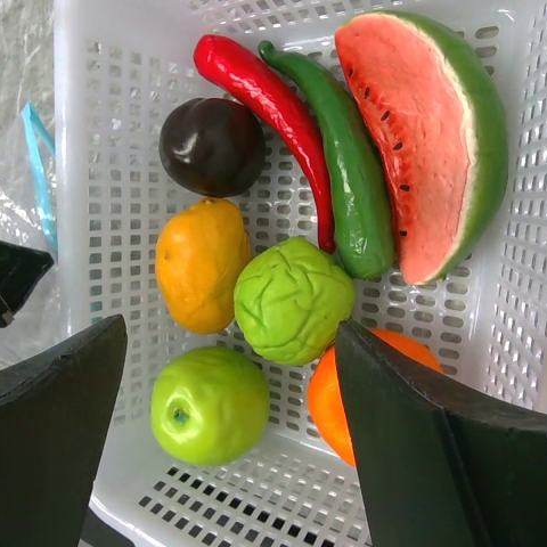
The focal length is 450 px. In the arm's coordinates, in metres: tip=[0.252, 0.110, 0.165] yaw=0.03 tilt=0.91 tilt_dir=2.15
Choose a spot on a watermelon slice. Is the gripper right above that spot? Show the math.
Watermelon slice: at (425, 96)
Going straight down, the gripper lands at: (359, 280)
Gap right in the image ≈ 0.034 m
Gap up in the image ≈ 0.092 m
Image right, in the arm's axes = (cos(yaw), sin(yaw)) = (cos(0.03), sin(0.03)) = (1.000, 0.030)
Image up, in the arm's axes = (-sin(yaw), cos(yaw)) = (-0.030, 1.000)
Move = gap right × image right + gap up × image up = 0.034 × (1.000, 0.030) + 0.092 × (-0.030, 1.000) = (0.031, 0.093) m
Target = tip + move = (0.252, 0.110) + (0.031, 0.093) = (0.283, 0.203) m
Length of the move = √(0.031² + 0.093²) = 0.098 m
Lined up (within 0.02 m)? 0.098 ≥ 0.02, so no
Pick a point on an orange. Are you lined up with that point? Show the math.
Orange: at (203, 245)
Going straight down, the gripper lands at: (359, 280)
Gap right in the image ≈ -0.084 m
Gap up in the image ≈ 0.018 m
Image right, in the arm's axes = (cos(yaw), sin(yaw)) = (cos(0.03), sin(0.03)) = (1.000, 0.030)
Image up, in the arm's axes = (-sin(yaw), cos(yaw)) = (-0.030, 1.000)
Move = gap right × image right + gap up × image up = -0.084 × (1.000, 0.030) + 0.018 × (-0.030, 1.000) = (-0.085, 0.015) m
Target = tip + move = (0.252, 0.110) + (-0.085, 0.015) = (0.167, 0.125) m
Length of the move = √((-0.085)² + 0.015²) = 0.086 m
Lined up (within 0.02 m)? 0.086 ≥ 0.02, so no
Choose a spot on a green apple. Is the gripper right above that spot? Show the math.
Green apple: at (210, 399)
Going straight down, the gripper lands at: (359, 280)
Gap right in the image ≈ -0.075 m
Gap up in the image ≈ -0.074 m
Image right, in the arm's axes = (cos(yaw), sin(yaw)) = (cos(0.03), sin(0.03)) = (1.000, 0.030)
Image up, in the arm's axes = (-sin(yaw), cos(yaw)) = (-0.030, 1.000)
Move = gap right × image right + gap up × image up = -0.075 × (1.000, 0.030) + (-0.074) × (-0.030, 1.000) = (-0.073, -0.076) m
Target = tip + move = (0.252, 0.110) + (-0.073, -0.076) = (0.179, 0.034) m
Length of the move = √((-0.073)² + (-0.076)²) = 0.105 m
Lined up (within 0.02 m)? 0.105 ≥ 0.02, so no
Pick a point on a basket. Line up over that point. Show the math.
Basket: at (509, 327)
Going straight down, the gripper lands at: (359, 280)
Gap right in the image ≈ 0.075 m
Gap up in the image ≈ -0.014 m
Image right, in the arm's axes = (cos(yaw), sin(yaw)) = (cos(0.03), sin(0.03)) = (1.000, 0.030)
Image up, in the arm's axes = (-sin(yaw), cos(yaw)) = (-0.030, 1.000)
Move = gap right × image right + gap up × image up = 0.075 × (1.000, 0.030) + (-0.014) × (-0.030, 1.000) = (0.075, -0.012) m
Target = tip + move = (0.252, 0.110) + (0.075, -0.012) = (0.327, 0.098) m
Length of the move = √(0.075² + (-0.012)²) = 0.076 m
Lined up already (within 0.02 m)? 0.076 ≥ 0.02, so no
